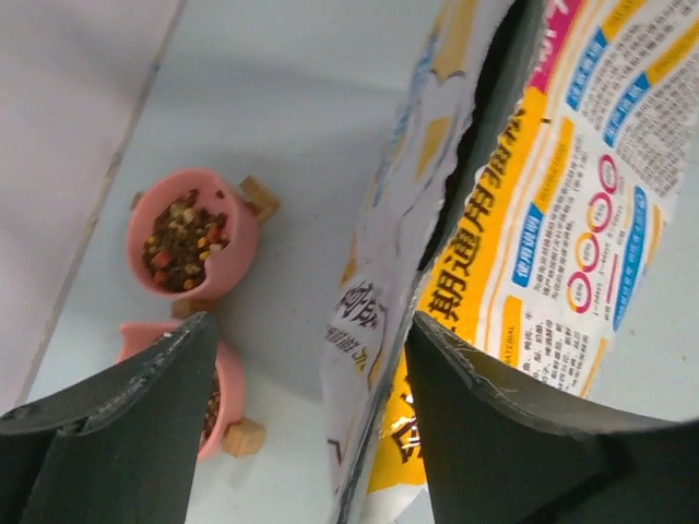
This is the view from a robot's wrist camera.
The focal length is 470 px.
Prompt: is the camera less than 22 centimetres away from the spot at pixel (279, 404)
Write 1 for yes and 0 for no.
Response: 0

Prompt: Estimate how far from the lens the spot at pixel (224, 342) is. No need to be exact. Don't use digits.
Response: forty-five centimetres

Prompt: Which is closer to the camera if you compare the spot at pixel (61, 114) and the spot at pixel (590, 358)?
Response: the spot at pixel (590, 358)

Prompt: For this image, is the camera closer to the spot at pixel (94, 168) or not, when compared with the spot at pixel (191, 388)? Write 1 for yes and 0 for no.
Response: 0

